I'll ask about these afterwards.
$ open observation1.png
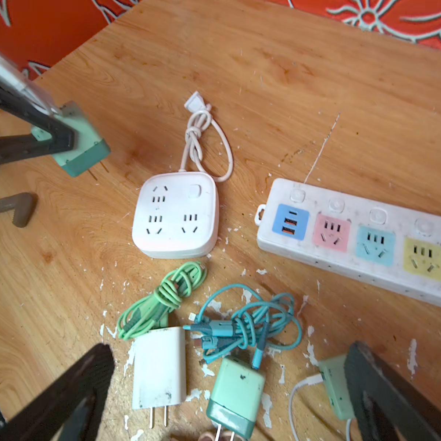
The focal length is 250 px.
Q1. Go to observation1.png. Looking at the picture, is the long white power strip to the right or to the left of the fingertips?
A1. right

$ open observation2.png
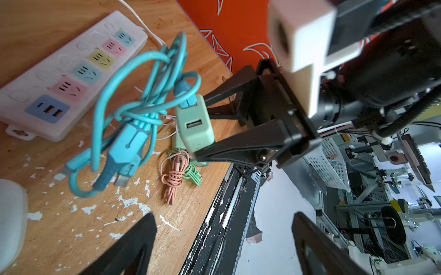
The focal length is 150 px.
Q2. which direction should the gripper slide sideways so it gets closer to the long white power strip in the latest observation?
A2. left

